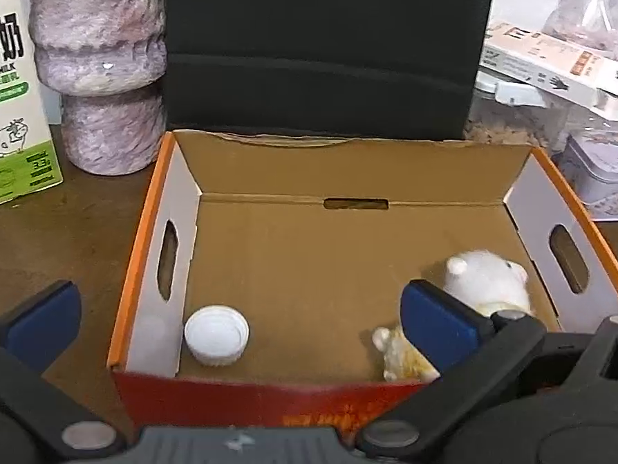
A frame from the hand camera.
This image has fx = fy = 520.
<question>To slide the mottled purple ceramic vase at (96, 13) until it touches the white bottle cap at (215, 335), which way, left or right, must the mottled purple ceramic vase at (96, 13) be pushed as seen in the image?</question>
<answer>Right.</answer>
<question>If the mottled purple ceramic vase at (96, 13) swapped spots with whatever lies at the centre of the frame, would the mottled purple ceramic vase at (96, 13) head left or right?</question>
<answer>Right.</answer>
<question>If held right in front of the wrist camera, which would block less of the view, the white bottle cap at (215, 335) or the mottled purple ceramic vase at (96, 13)?</question>
<answer>The white bottle cap.</answer>
